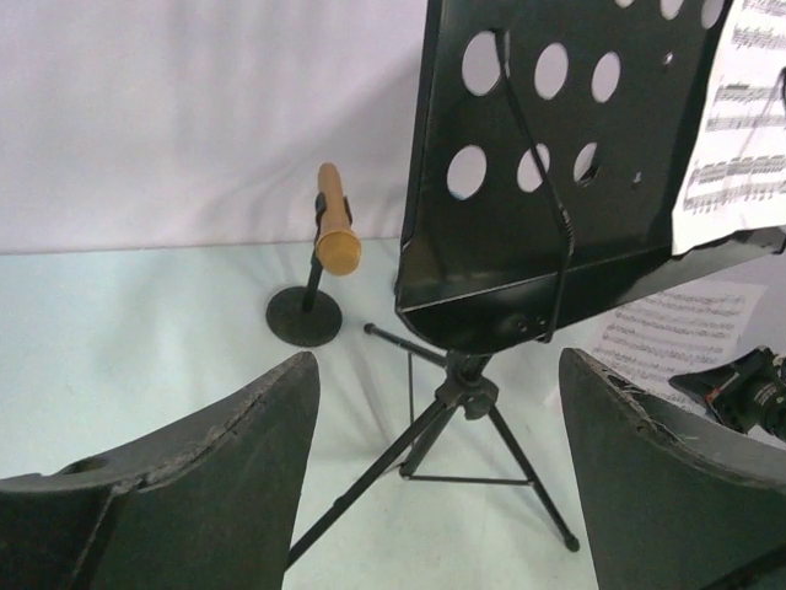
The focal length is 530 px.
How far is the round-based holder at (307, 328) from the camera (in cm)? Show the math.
Physical size ≈ 11.3 cm
Opposite edges: (267, 306), (340, 328)
Size in pixels = sqrt((340 - 267)^2 + (328 - 306)^2) = 76 px
Distance from the camera = focal length * physical size / size in pixels = 530 * 11.3 / 76 = 78.8 cm
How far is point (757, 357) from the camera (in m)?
0.615
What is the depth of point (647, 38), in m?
0.264
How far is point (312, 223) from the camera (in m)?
0.908
